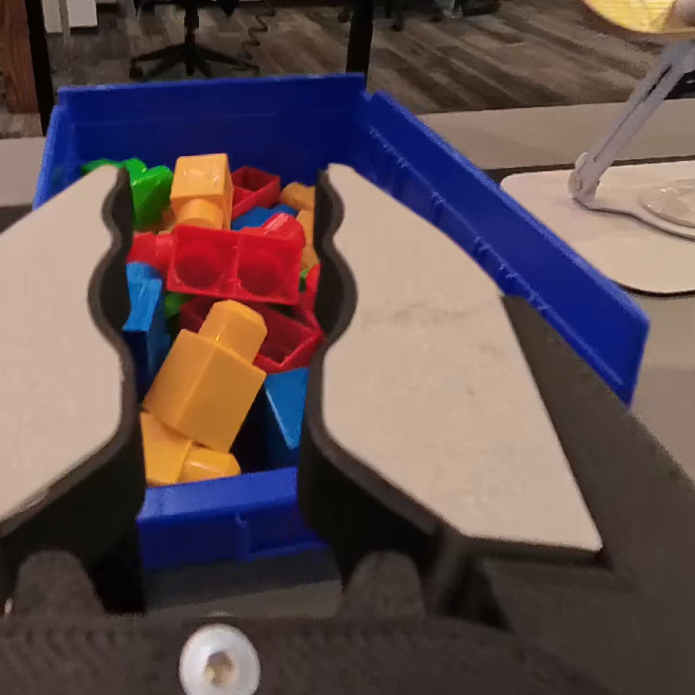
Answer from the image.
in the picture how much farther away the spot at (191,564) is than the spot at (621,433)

15.8 cm

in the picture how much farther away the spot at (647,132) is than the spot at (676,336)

25.0 cm

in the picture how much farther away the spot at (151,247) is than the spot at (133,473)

22.0 cm

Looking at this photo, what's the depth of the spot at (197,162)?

36.4 cm

